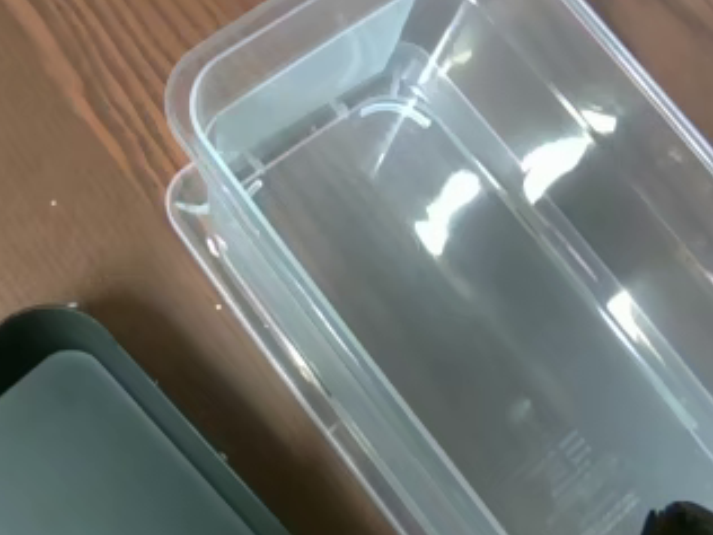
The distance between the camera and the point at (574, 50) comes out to 0.332 metres.
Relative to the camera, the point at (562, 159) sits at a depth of 0.346 metres.
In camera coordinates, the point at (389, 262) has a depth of 0.318 metres.
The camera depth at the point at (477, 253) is 0.328 metres.
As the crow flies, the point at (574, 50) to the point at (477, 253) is 0.099 metres.
